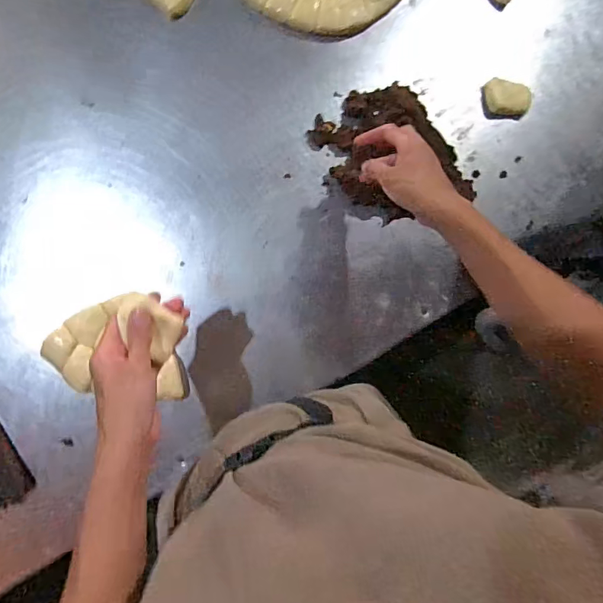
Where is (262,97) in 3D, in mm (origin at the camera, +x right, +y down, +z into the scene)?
(-60, -315, 651)

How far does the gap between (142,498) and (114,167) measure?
43.9 cm

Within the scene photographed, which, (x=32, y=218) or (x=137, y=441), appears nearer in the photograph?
(x=137, y=441)

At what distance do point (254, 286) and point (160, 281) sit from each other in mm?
135

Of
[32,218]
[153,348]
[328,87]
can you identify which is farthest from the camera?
[328,87]

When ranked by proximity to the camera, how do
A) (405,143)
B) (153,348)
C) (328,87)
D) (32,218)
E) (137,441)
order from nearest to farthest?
(137,441)
(153,348)
(405,143)
(32,218)
(328,87)

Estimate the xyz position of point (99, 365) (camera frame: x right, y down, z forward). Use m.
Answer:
(-0.188, 0.058, 0.407)

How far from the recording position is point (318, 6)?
629mm

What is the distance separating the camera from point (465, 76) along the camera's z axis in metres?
0.673

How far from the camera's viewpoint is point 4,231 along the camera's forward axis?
58.7cm

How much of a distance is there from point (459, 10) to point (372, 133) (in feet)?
1.095

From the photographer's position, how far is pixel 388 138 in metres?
0.520

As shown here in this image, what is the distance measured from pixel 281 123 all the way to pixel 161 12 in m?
0.243

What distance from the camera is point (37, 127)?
0.600m

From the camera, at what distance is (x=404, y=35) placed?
2.161 feet

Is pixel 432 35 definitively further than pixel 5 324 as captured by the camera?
Yes

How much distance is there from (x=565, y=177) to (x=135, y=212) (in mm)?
635

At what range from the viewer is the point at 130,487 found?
0.393 meters

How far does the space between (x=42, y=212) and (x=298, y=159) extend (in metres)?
0.377

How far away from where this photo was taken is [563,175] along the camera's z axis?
2.227 feet

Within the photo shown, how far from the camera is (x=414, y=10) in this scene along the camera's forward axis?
2.165 ft

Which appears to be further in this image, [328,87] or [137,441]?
[328,87]

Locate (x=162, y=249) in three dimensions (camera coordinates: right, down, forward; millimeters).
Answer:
(-201, -76, 621)
